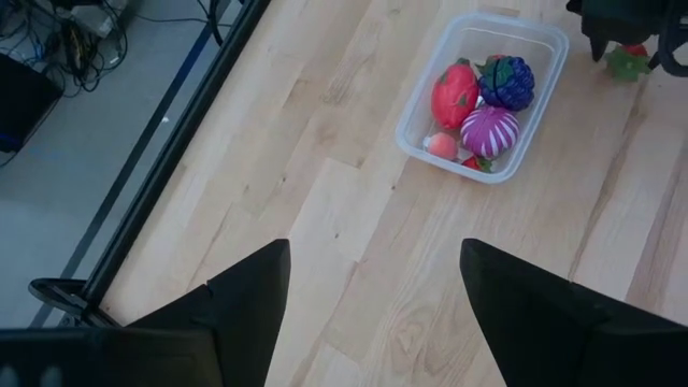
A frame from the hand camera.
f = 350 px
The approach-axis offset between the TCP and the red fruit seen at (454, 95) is 26.9cm.
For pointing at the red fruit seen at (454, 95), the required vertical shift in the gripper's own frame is up.
